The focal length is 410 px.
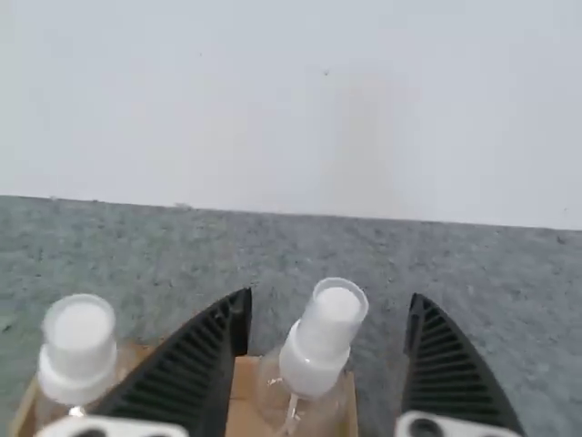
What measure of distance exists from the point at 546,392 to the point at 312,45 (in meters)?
0.274

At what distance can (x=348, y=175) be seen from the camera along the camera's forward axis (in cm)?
32.7

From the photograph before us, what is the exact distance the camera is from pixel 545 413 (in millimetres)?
264

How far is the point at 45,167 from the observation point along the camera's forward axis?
33.0cm

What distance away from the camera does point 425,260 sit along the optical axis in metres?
0.339

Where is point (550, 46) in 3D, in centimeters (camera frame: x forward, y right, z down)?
(25.3, 15.5, -10.6)

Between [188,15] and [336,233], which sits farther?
[336,233]

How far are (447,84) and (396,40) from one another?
0.159ft

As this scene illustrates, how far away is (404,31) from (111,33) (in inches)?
6.99

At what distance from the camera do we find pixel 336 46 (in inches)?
10.08

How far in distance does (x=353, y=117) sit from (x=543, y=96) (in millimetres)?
128

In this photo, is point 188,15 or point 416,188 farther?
point 416,188

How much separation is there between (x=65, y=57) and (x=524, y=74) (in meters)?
0.296

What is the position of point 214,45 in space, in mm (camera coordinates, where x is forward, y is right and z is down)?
(257, -53, -108)

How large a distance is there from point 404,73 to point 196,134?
15.2 centimetres

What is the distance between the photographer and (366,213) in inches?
13.99

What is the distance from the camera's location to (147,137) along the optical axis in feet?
1.012

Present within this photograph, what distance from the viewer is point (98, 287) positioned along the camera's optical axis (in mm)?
301

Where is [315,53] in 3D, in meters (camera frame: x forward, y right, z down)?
(0.259, 0.010, -0.104)

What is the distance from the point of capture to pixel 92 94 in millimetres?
284
